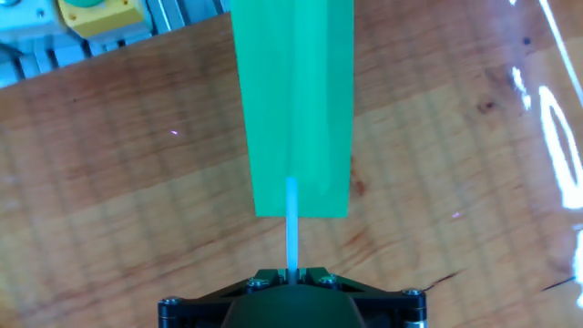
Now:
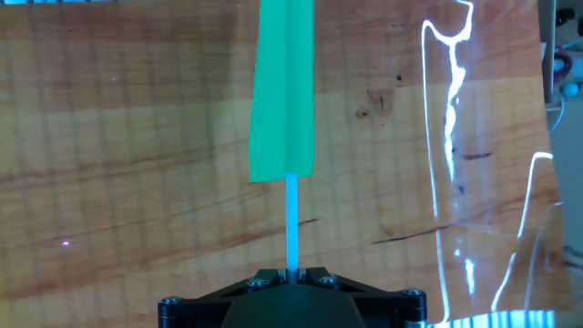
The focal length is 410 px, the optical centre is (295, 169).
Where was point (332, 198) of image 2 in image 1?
[471, 237]
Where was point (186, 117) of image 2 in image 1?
[245, 175]
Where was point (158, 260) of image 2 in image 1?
out of view
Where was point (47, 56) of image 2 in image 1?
[55, 141]
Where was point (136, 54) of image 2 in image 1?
[163, 108]
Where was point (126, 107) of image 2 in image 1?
[166, 181]
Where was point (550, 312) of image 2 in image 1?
out of view
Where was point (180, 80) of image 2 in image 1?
[227, 127]
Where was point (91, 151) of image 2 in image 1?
[135, 250]
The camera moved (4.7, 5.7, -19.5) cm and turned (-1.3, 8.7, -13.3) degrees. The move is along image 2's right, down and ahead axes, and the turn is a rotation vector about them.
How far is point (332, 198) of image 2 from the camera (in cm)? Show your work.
Match in image 1: (471, 237)
Lens distortion: small
Without the rotation = (471, 237) rotated by (1.3, -8.7, 13.3) degrees = (383, 254)
Shift in y = 254 - 198 = 56 px
Pixels from centre = 254 - 169 = 85 px
Depth = (focal length × move down - pixels from centre × move ahead) / shift = (410 × 5.7 - 85 × (-19.5)) / 56 = (2337 - (-1657.5)) / 56 = 3994.5 / 56 = 71.3 cm
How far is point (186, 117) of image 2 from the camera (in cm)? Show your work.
Match in image 1: (245, 175)
Lens distortion: small
Without the rotation = (245, 175) rotated by (1.3, -8.7, 13.3) degrees = (182, 146)
Shift in y = 146 - 117 = 29 px
Pixels from centre = 146 - 169 = -23 px
Depth = (focal length × move down - pixels from centre × move ahead) / shift = (410 × 5.7 - (-23) × (-19.5)) / 29 = (2337 - 448.5) / 29 = 1888.5 / 29 = 65.1 cm
